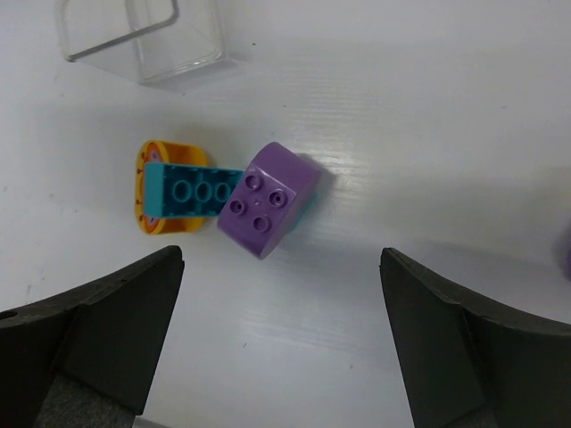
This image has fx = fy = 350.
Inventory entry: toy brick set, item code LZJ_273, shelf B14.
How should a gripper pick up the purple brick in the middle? Grip its opposite sides gently.
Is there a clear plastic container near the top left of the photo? Yes, there is.
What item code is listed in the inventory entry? LZJ_273
Please tell me the depth of pixel (80, 354) as seen from the camera. Answer in centimetres. Around 8.0 centimetres.
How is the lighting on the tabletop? It is rather dim and uneven, with soft shadows and some faint reflections.
Please tell me the depth of the teal-blue brick @ (187, 192) as seen from the camera. Answer in centimetres. 21.1 centimetres, roughly.
